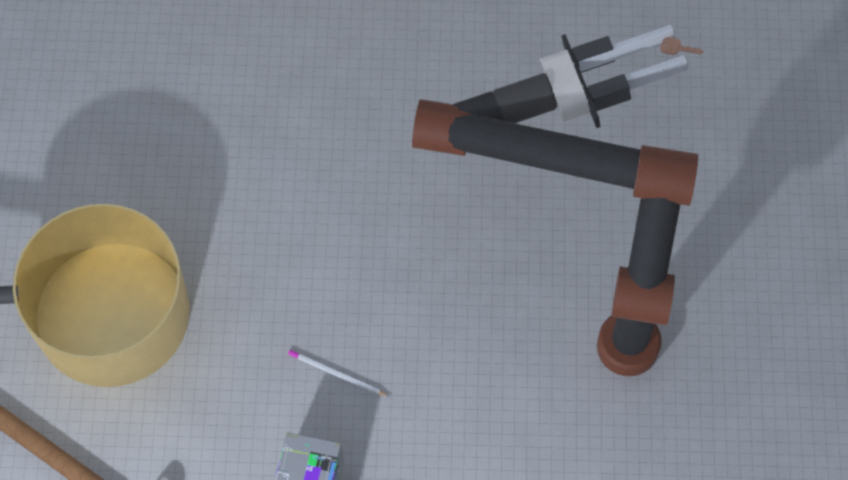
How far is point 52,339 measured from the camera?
2.21m

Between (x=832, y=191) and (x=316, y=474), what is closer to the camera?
(x=316, y=474)

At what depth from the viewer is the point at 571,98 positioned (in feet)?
6.85

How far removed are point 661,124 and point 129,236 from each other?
70.7 cm

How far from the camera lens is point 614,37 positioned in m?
2.38

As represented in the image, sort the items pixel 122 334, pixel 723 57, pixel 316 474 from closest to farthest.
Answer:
pixel 316 474
pixel 122 334
pixel 723 57

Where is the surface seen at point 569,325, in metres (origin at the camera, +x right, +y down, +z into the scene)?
(0.182, 0.107, 2.219)

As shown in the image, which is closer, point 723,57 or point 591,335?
point 591,335

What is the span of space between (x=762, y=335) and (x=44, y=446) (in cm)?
89.3

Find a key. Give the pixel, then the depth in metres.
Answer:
[676,46], 2.116 metres

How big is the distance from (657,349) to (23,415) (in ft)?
2.57

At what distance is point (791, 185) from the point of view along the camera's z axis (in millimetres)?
2294

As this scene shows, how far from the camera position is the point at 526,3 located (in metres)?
2.40

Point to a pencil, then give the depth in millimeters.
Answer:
(336, 373), 2189 millimeters

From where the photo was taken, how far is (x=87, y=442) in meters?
2.16

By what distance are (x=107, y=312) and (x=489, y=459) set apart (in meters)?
0.51

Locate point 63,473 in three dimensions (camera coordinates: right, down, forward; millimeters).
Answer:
(-433, 280, 2127)

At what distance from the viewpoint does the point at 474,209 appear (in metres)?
2.28

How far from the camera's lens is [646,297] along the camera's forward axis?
201.4 cm
